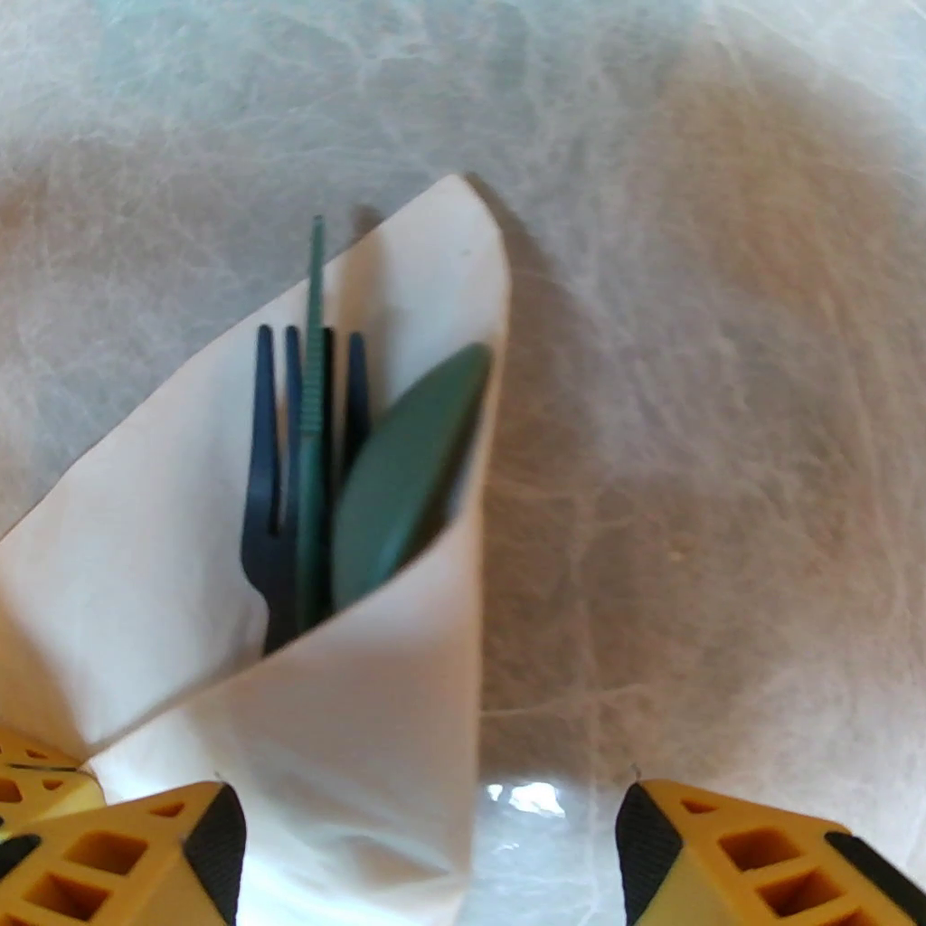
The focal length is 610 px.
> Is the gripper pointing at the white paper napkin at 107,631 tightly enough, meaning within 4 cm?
no
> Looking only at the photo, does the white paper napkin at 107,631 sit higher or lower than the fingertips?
higher
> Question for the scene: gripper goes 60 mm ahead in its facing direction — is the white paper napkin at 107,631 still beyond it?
no
